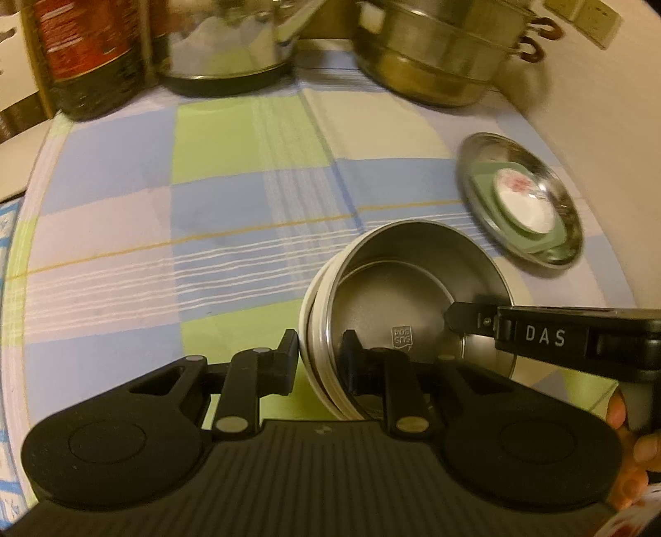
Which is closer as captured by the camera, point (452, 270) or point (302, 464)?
point (302, 464)

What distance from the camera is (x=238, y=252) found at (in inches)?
10.27

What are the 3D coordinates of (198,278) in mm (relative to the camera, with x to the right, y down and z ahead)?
(-105, 13, 243)

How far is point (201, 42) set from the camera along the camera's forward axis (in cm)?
28.9

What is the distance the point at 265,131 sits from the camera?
33.7 cm

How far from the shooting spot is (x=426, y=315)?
186 millimetres

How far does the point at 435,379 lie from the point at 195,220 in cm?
24.9

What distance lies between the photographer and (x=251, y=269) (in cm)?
25.6

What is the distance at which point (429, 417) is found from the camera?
6.2 cm

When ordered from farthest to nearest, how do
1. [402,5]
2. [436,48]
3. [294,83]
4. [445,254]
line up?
[294,83]
[436,48]
[402,5]
[445,254]

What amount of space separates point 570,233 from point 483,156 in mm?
164

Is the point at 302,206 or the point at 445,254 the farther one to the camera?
the point at 302,206

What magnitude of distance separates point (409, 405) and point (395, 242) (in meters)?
0.113

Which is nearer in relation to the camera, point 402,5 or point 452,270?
point 452,270

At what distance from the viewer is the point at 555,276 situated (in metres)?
0.306

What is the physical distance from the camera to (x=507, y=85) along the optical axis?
19.91 inches

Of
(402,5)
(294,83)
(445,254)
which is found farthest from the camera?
(294,83)

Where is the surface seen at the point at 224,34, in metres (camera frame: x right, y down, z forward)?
(-0.122, -0.280, 0.288)

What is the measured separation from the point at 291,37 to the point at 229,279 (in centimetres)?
31.4

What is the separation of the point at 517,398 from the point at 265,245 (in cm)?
23.6

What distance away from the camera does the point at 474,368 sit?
84 millimetres

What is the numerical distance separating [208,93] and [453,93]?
1.164ft

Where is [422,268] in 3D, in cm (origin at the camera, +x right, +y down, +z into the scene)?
(6.2, 0.4, 18.6)
